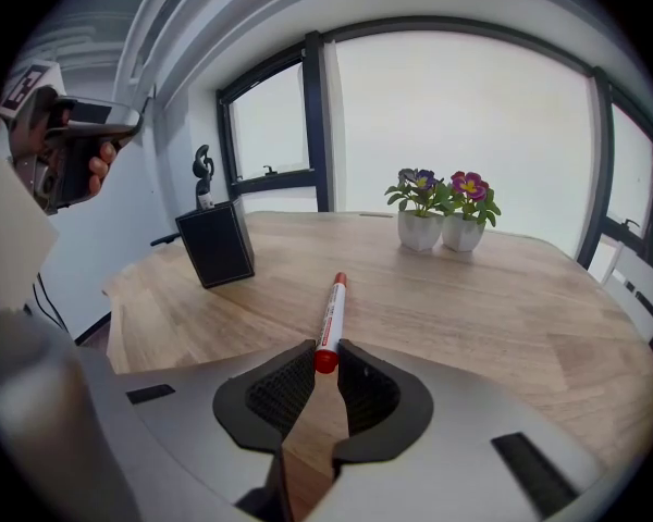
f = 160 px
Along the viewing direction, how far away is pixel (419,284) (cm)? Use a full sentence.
Pixel (419,284) is at a depth of 20.3 cm.

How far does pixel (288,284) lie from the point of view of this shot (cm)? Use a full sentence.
Pixel (288,284) sits 22.8 cm from the camera.

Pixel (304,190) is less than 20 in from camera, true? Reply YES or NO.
NO.

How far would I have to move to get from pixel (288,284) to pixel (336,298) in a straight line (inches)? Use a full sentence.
Measured in 3D, the distance from pixel (288,284) to pixel (336,298) is 3.8 in.

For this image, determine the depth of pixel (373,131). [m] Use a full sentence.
Seen from the camera, pixel (373,131) lies at a depth of 0.706 m.

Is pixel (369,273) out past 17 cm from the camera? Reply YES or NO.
YES.

